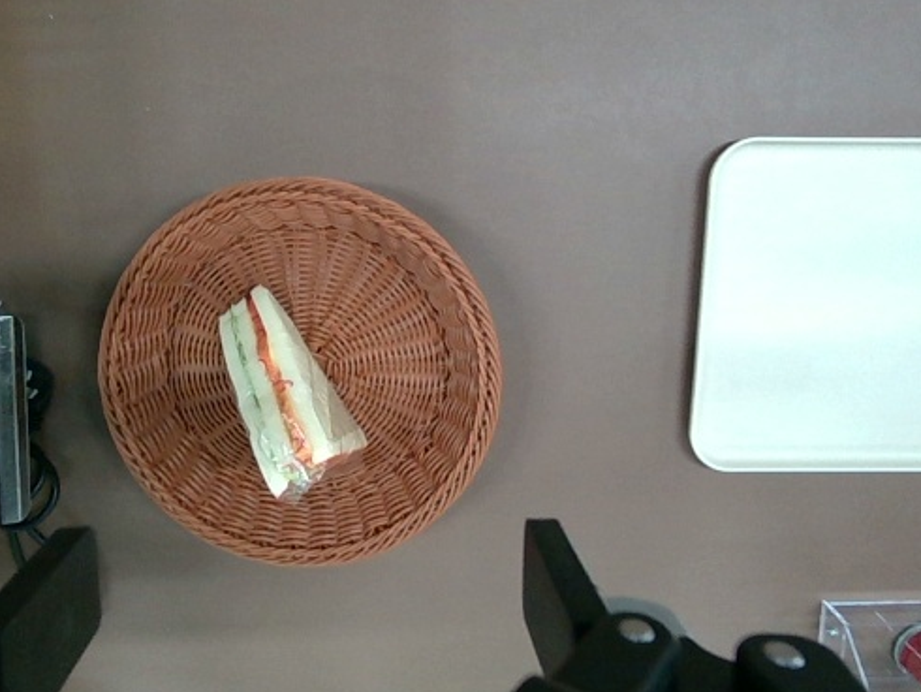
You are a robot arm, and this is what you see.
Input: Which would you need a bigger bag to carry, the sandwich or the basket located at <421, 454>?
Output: the basket
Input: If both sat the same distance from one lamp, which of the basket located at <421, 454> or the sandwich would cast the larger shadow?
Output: the basket
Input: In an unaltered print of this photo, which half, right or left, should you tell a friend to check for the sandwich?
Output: left
